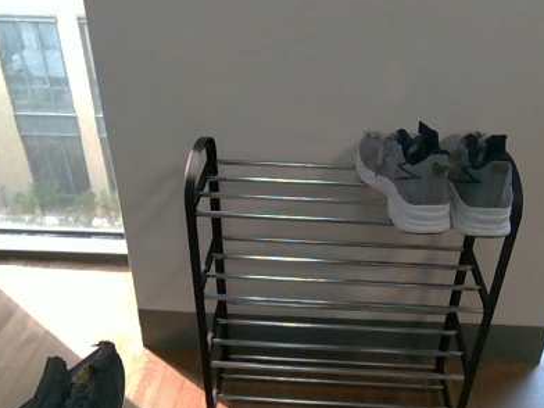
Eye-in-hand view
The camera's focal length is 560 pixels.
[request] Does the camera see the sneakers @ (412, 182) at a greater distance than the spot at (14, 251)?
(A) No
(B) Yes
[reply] (A) No
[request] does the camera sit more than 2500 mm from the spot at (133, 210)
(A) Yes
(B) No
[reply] (B) No
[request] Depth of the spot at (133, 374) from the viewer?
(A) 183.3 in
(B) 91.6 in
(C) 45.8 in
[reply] (C) 45.8 in
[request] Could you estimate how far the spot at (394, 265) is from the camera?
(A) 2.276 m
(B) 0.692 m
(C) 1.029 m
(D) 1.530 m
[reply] (C) 1.029 m
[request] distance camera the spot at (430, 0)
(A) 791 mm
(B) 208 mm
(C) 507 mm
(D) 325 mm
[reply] (A) 791 mm
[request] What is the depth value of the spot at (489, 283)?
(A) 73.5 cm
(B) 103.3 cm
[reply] (B) 103.3 cm
